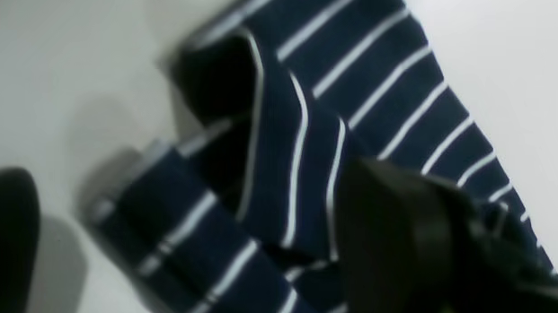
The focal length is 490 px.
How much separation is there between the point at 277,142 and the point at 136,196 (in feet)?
0.214

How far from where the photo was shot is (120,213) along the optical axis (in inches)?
6.29

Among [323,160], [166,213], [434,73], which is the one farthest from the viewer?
[434,73]

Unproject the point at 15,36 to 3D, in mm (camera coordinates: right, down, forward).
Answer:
(-92, -43, 166)

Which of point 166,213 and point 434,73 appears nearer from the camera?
point 166,213

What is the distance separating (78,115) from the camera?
17.1 centimetres

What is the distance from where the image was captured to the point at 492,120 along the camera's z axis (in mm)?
346

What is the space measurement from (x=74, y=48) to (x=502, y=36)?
0.309 metres

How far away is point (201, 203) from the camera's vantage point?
0.549ft

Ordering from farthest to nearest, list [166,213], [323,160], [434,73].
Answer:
[434,73]
[323,160]
[166,213]

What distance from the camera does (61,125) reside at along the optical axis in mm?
166

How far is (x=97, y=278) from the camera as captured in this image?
16.1 centimetres

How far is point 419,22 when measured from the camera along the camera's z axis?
12.45 inches

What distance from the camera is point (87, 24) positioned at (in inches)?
7.26

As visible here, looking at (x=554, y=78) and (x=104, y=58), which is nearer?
(x=104, y=58)

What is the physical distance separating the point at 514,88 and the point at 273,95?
0.785 feet

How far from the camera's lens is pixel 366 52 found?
282 millimetres

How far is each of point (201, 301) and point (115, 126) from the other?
0.073 m

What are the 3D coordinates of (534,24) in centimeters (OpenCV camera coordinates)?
(18.7, -9.6, 41.9)

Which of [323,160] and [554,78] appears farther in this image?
[554,78]

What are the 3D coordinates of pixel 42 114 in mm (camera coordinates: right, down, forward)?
(-82, -15, 163)

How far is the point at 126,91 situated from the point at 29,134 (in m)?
0.042

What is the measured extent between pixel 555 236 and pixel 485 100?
10.5cm
